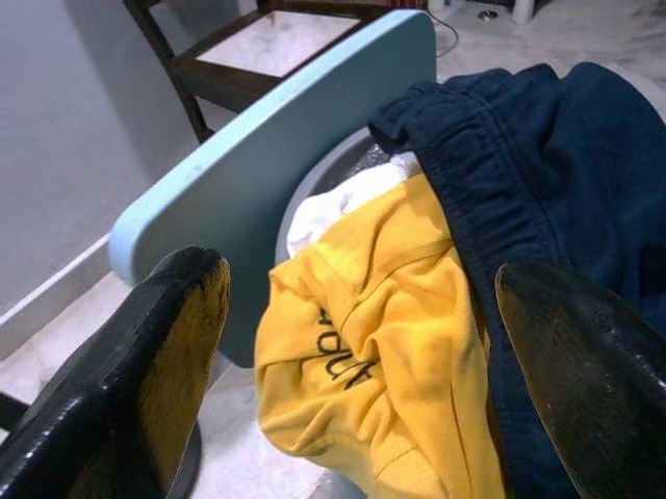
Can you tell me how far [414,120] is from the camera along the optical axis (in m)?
0.252

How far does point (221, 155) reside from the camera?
0.300m

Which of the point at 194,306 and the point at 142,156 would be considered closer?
the point at 194,306

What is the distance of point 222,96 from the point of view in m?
0.879

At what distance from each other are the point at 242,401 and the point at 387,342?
71.8 centimetres

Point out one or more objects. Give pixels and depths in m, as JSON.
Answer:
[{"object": "yellow garment", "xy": [364, 344], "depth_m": 0.224}, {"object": "white cloth", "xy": [338, 203], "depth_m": 0.295}]

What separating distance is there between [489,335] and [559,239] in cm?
5.5

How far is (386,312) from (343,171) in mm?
150

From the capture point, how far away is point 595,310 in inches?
2.76

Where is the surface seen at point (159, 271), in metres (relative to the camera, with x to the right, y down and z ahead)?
(-0.035, 0.004, 0.083)

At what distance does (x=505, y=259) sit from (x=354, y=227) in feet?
0.300

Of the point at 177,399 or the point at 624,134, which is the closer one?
the point at 177,399

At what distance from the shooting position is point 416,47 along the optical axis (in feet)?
1.390

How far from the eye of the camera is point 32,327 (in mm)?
1039

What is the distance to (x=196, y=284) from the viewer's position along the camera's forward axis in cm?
8.0

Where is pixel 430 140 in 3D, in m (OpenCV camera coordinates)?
(0.052, -0.062, 0.240)

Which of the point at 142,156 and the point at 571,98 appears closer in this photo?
the point at 571,98

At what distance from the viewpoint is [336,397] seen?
214mm
